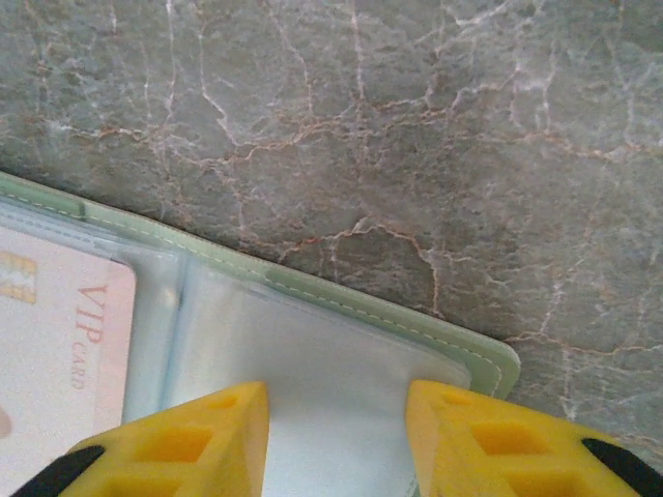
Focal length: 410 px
[request] Compute the norm of the vector from the spot at (291,178) to the spot at (208,147). (Unit: cm)
[reply] 2
[request] Compute the norm of the vector from the spot at (364,74) to the spot at (24,319). (Unit: cm)
[reply] 10
[request] Compute the norm of the vector from the spot at (423,474) to the spot at (397,337). (Unit: cm)
[reply] 3
[request] Give the depth of the spot at (397,337) relative to the camera. (Unit: cm)
[reply] 9
[request] What's the range from the camera to the spot at (291,178)? (Unit: cm)
[reply] 8
